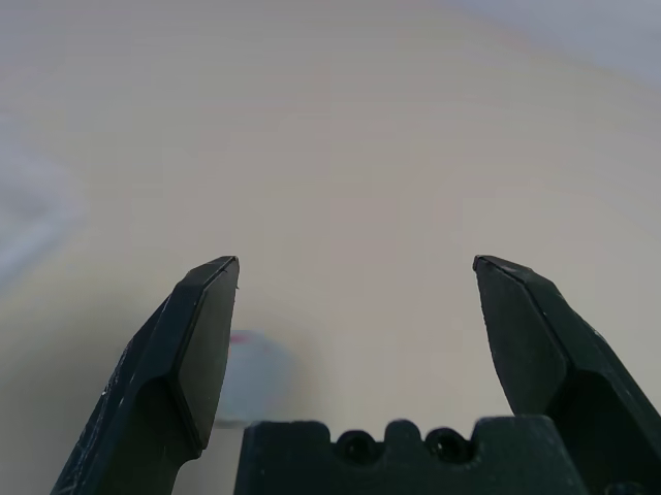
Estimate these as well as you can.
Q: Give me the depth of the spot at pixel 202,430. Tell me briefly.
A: In camera coordinates, the spot at pixel 202,430 has a depth of 0.088 metres.
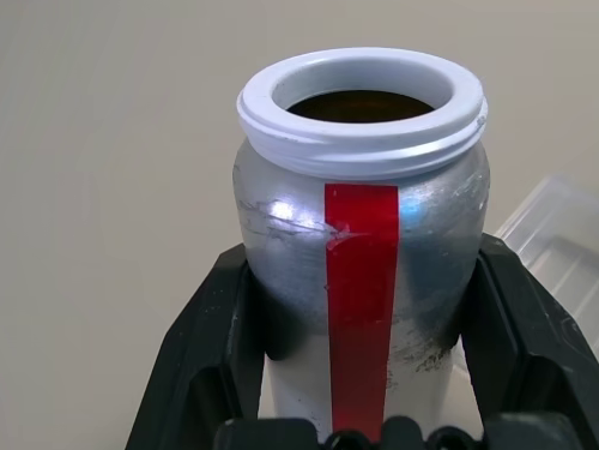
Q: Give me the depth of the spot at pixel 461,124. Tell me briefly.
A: In camera coordinates, the spot at pixel 461,124 has a depth of 0.075 metres.
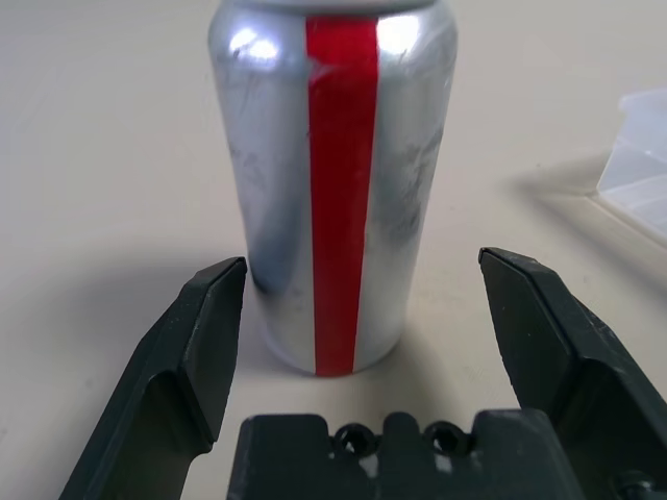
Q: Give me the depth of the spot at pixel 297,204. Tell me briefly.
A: In camera coordinates, the spot at pixel 297,204 has a depth of 0.090 metres.
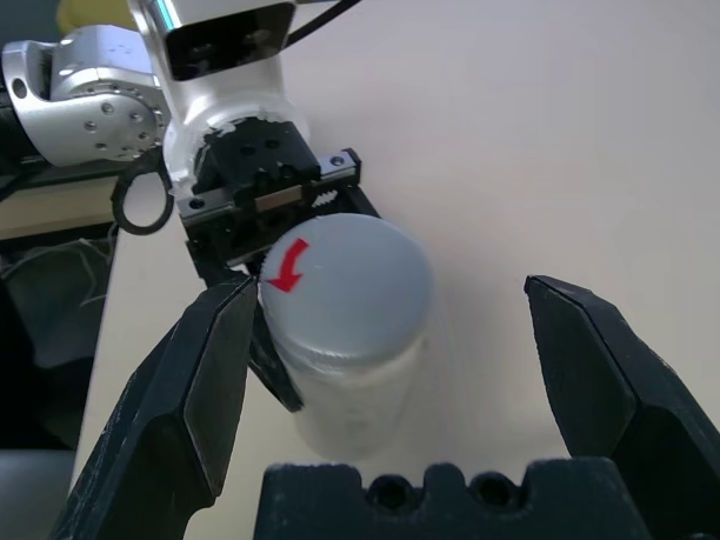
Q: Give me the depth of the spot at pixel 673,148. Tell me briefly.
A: In camera coordinates, the spot at pixel 673,148 has a depth of 0.395 metres.
